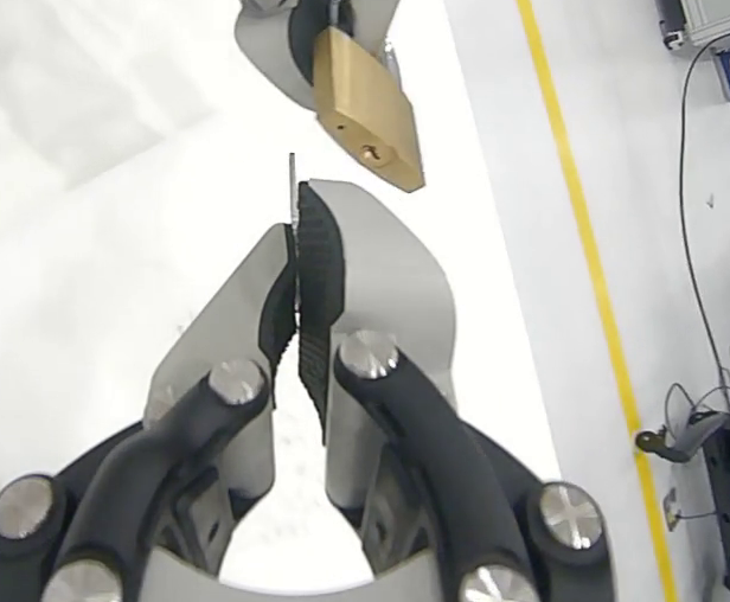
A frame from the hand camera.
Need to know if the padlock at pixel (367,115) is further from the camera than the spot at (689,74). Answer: No.
